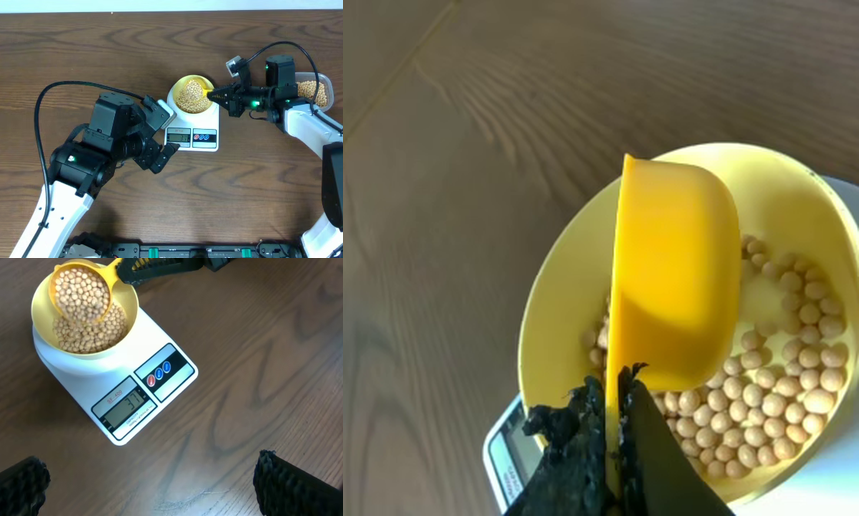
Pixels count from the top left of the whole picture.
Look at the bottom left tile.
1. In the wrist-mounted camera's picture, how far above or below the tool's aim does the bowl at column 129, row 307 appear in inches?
You need 1.3 inches up.
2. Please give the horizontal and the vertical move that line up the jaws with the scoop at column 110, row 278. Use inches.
Move 1.6 inches to the left and 2.7 inches up to align with the scoop at column 110, row 278.
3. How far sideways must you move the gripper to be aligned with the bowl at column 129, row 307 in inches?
It's 1.1 inches to the left.
